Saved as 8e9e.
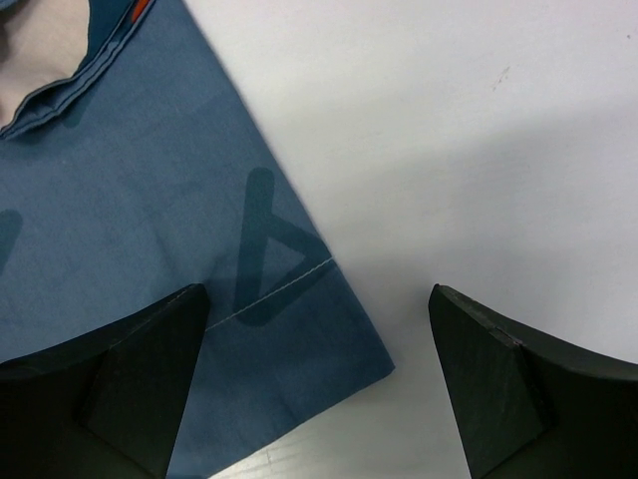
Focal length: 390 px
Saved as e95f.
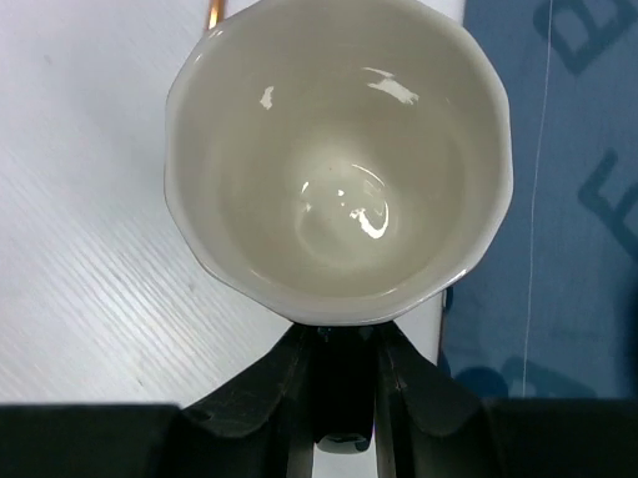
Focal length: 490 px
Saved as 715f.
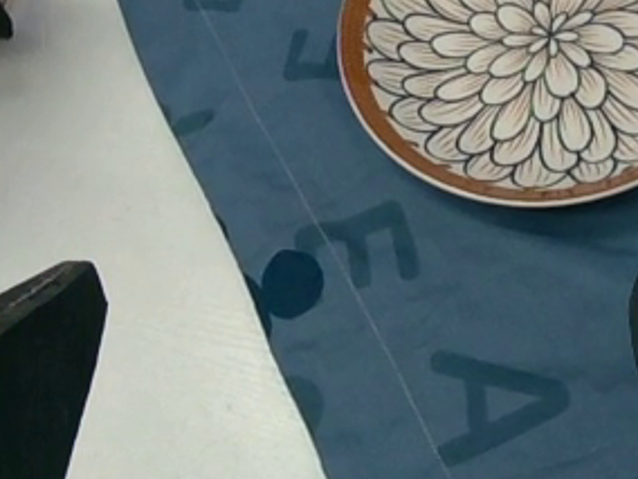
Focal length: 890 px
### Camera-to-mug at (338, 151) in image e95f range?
approx. 14.3 centimetres

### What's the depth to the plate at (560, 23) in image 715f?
approx. 43.0 centimetres

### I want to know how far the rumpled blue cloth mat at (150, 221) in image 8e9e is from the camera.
approx. 15.4 centimetres

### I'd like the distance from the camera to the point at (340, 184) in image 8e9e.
approx. 15.5 centimetres

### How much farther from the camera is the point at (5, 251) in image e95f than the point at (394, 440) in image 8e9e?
9.4 centimetres

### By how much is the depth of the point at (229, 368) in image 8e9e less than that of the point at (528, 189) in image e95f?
10.5 centimetres

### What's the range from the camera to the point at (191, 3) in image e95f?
approx. 25.1 centimetres

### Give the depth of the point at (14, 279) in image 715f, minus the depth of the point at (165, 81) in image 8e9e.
34.9 centimetres

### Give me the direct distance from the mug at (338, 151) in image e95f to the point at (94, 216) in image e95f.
approx. 15.6 centimetres

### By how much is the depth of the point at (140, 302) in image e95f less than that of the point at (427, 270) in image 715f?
16.7 centimetres

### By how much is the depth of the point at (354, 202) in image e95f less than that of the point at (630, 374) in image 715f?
22.7 centimetres

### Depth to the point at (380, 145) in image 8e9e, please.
approx. 15.5 centimetres

